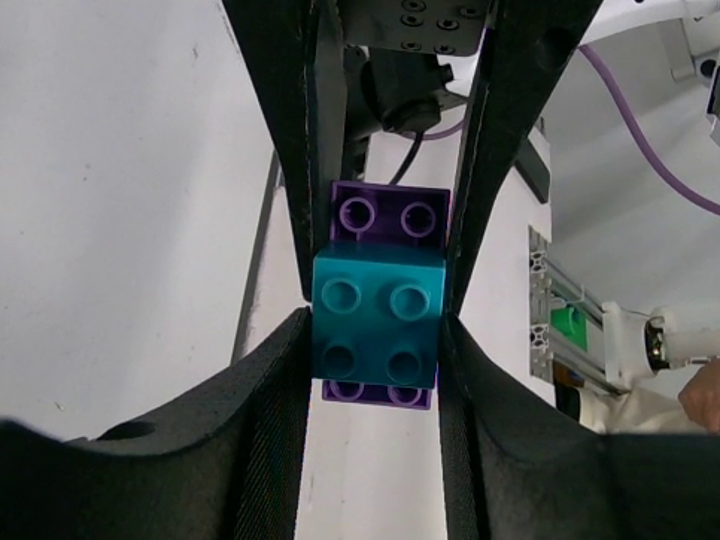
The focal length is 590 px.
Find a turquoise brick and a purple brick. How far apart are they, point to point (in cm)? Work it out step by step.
Turquoise brick: at (376, 293), depth ~ 13.7 cm
Purple brick: at (368, 214), depth ~ 15.2 cm
Gap in the image plane ~ 2.0 cm
Depth gap = 15.2 - 13.7 = 1.5 cm
Distance = sqrt(gap in the image plane**2 + depth gap**2) = sqrt(2.0**2 + 1.5**2) = 2.5 cm
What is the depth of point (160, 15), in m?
0.43
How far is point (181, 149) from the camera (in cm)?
42.3
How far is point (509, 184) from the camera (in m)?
0.90
